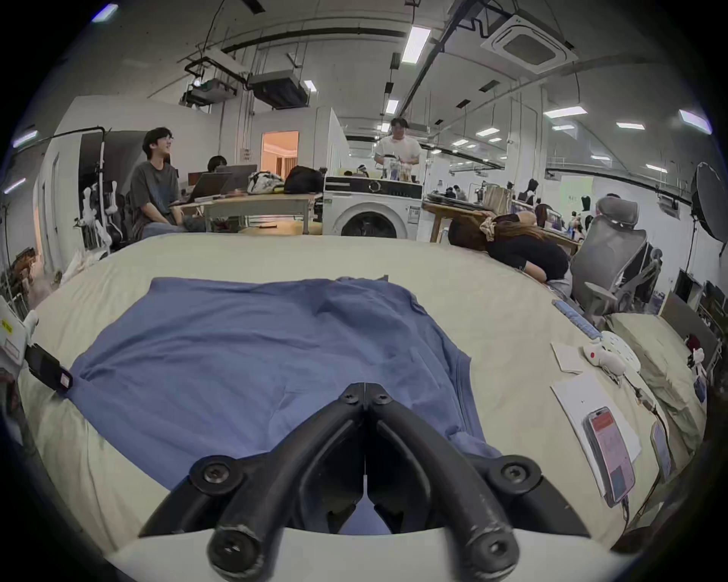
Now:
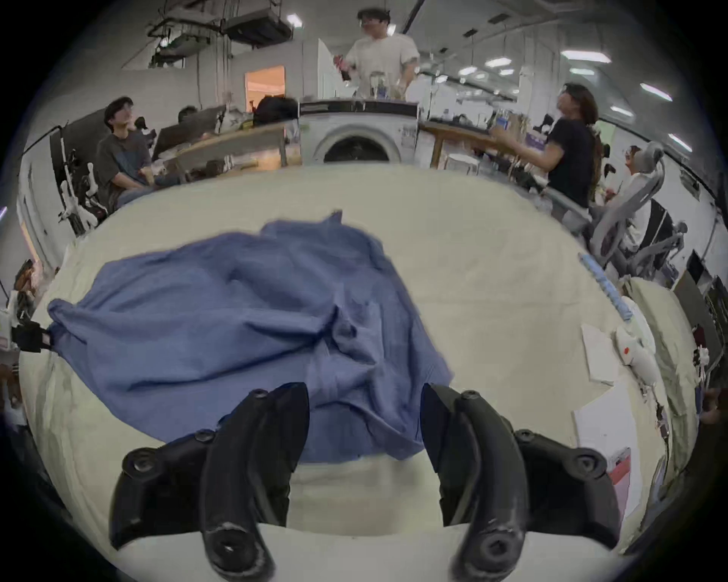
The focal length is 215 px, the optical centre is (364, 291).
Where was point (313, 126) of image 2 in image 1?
[335, 200]
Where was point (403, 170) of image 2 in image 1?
[415, 245]
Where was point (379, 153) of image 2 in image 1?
[388, 228]
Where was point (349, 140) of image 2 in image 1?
[363, 215]
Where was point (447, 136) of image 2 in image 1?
[444, 213]
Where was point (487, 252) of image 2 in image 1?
[482, 302]
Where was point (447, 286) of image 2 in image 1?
[459, 322]
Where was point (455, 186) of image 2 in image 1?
[454, 257]
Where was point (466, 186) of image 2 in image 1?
[463, 257]
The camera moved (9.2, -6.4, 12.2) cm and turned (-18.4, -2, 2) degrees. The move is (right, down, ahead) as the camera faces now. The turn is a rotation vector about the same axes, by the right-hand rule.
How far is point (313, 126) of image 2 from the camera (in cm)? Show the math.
Match in image 1: (335, 200)
Lens distortion: too large to triangulate
Depth ≈ 82.4 cm
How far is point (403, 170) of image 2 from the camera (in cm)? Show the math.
Match in image 1: (415, 245)
Lens distortion: too large to triangulate
Depth ≈ 67.0 cm
